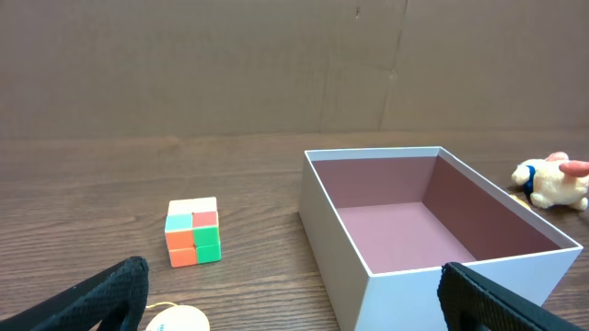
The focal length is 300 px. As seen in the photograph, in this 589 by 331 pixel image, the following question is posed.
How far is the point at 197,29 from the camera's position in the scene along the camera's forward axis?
503mm

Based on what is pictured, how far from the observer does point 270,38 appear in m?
0.536

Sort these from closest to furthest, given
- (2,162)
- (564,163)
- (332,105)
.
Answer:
(564,163) → (2,162) → (332,105)

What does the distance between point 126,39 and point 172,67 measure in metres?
0.079

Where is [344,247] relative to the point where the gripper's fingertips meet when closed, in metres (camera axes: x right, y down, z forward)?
(0.041, 0.033, 0.149)

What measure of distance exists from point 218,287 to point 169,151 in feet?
1.033

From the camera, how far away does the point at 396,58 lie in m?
0.609

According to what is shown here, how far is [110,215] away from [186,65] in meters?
0.289

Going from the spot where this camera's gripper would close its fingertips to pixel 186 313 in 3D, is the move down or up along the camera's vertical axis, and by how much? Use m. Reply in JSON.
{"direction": "down", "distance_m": 0.089}

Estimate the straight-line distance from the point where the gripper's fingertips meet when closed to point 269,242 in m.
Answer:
0.261

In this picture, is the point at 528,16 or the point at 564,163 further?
the point at 528,16

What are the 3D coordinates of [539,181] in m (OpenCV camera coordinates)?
(0.371, 0.023, 0.450)

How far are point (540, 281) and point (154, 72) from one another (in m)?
0.595

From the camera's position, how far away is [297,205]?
414mm

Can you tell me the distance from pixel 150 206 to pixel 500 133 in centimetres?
78.1

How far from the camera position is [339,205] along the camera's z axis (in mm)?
410

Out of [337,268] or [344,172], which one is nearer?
[337,268]

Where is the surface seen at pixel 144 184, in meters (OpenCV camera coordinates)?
(-0.220, 0.026, 0.433)

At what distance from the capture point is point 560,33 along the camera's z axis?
26.27 inches

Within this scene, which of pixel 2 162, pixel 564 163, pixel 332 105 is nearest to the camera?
pixel 564 163

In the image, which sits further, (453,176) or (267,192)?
(267,192)

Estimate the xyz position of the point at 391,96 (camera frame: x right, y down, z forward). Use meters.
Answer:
(0.208, -0.154, 0.650)

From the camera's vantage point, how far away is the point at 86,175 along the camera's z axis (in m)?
0.444

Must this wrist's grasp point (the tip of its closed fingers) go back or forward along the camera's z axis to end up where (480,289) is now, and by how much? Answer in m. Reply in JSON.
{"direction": "back", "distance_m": 0.020}

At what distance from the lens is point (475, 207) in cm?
34.5

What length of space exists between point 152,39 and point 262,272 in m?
0.425

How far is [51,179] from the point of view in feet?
1.397
